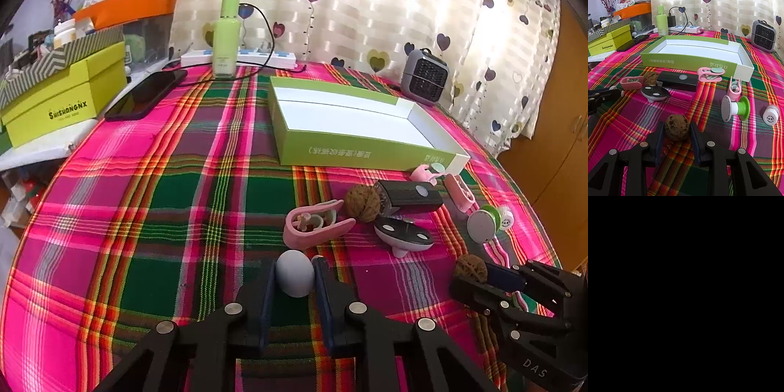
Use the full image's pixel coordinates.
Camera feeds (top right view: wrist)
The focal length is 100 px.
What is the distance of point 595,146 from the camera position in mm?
99

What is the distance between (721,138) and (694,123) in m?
0.043

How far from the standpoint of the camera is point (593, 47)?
359 millimetres

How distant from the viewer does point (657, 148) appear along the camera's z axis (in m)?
0.073

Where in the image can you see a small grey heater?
(763,35)

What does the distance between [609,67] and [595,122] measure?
0.209m

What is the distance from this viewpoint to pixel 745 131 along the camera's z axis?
122 mm

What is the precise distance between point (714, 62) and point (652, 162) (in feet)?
0.591

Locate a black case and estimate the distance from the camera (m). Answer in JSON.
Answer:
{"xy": [678, 80], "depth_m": 0.158}

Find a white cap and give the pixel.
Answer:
(770, 116)

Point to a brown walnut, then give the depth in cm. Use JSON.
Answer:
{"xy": [676, 128], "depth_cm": 10.6}

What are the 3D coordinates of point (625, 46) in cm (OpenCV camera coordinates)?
(-25.2, -22.2, 34.6)

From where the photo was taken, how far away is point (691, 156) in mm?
105

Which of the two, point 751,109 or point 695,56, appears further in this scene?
point 695,56

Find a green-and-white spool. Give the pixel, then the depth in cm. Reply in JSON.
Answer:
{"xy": [736, 108], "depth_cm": 11.9}

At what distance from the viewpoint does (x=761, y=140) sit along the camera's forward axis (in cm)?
10.8

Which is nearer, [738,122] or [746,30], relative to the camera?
[738,122]

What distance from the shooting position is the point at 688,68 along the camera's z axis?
20.5 centimetres

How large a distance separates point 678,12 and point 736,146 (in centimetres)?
73.4

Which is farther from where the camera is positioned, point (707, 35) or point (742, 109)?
point (707, 35)

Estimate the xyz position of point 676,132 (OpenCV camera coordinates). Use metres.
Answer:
(-0.010, 0.037, 0.105)

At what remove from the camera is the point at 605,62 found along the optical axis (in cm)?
28.9
